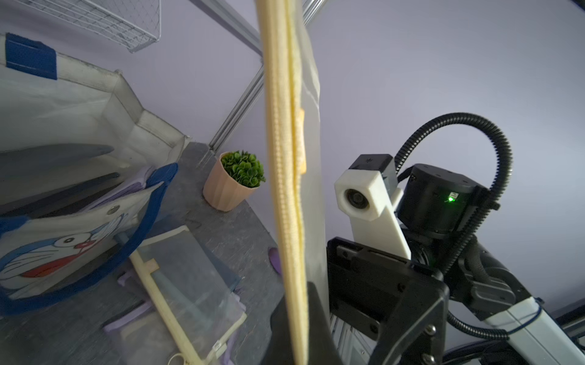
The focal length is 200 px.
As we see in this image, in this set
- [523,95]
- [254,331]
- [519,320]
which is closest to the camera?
[519,320]

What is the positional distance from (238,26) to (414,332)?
63.0 centimetres

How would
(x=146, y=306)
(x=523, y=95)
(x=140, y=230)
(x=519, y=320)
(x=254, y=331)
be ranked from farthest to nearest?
(x=523, y=95) > (x=254, y=331) > (x=146, y=306) > (x=140, y=230) > (x=519, y=320)

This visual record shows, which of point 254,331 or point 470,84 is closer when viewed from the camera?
point 254,331

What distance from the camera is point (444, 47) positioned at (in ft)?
1.770

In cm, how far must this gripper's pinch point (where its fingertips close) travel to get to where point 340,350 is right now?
32.5

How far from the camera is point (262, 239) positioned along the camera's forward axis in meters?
0.662

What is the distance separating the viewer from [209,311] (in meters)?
0.407

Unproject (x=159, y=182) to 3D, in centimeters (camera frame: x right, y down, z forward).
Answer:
(-16.2, 0.3, 24.6)

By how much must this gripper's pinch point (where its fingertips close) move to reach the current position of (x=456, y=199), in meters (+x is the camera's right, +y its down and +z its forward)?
(0.136, -0.035, 0.076)

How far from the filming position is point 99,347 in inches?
10.95

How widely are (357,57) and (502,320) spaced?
2.071 ft

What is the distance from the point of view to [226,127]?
77.6 cm

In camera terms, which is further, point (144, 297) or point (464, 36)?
point (464, 36)

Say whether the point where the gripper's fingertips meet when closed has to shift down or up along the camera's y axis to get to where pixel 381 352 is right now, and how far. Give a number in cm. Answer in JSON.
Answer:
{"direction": "down", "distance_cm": 3.3}

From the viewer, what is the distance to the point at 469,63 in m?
0.523

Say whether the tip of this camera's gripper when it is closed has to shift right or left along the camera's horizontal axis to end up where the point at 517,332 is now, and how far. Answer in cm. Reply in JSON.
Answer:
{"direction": "right", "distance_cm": 26.2}

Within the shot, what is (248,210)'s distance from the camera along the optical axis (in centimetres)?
70.1

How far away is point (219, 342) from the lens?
1.252ft

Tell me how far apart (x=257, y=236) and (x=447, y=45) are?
0.731 meters

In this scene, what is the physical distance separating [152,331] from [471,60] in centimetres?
87.3

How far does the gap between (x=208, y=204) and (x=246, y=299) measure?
0.261m

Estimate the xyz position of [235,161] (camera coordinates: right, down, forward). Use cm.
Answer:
(-16.7, -5.0, 58.2)

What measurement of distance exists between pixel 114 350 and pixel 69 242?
19.5 centimetres

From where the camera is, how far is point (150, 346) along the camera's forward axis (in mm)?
315

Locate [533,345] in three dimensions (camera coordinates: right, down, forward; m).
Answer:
(0.276, 0.180, 0.235)
